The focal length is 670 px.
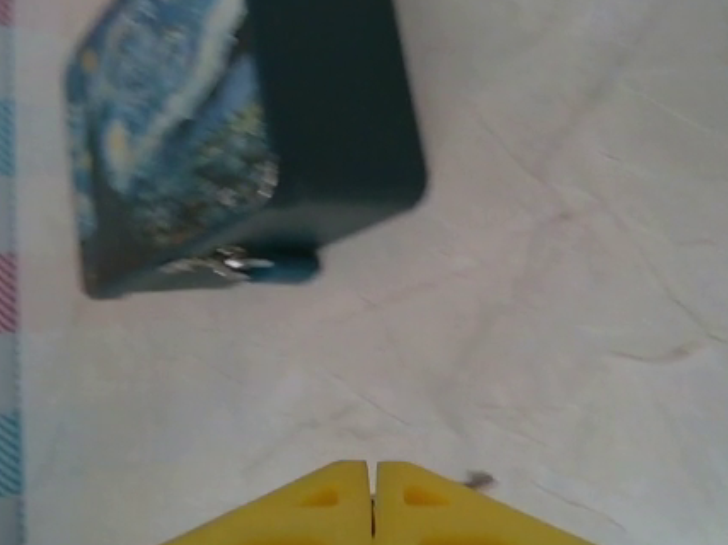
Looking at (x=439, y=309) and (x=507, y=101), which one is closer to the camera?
(x=507, y=101)

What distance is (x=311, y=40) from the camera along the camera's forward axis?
0.23 metres

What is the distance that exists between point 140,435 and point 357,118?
316 millimetres

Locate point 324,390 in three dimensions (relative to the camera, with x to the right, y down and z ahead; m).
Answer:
(-0.018, 0.054, 0.309)

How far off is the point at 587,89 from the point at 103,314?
1.351 ft

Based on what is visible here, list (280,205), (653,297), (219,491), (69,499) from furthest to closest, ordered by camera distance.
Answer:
(69,499)
(219,491)
(280,205)
(653,297)

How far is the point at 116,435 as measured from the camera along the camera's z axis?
1.610 ft

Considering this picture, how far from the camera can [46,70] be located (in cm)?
60.6

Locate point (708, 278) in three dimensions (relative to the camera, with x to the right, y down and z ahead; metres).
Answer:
(0.095, 0.002, 0.183)

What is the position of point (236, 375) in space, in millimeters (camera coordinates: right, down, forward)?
(-69, 56, 367)

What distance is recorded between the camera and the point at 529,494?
228mm

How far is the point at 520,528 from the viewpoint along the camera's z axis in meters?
0.07

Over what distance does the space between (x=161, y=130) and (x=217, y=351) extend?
0.16m

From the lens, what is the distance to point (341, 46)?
0.785ft

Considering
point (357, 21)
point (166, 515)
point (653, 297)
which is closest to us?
point (653, 297)

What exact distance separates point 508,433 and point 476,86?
12.4 centimetres

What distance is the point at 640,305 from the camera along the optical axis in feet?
0.65

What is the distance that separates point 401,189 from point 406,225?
0.077 ft

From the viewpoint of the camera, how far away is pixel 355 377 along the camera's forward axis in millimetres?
293

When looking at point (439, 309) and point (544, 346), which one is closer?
point (544, 346)

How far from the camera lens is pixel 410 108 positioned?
26.0 cm

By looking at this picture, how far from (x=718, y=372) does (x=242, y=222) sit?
15.1 centimetres
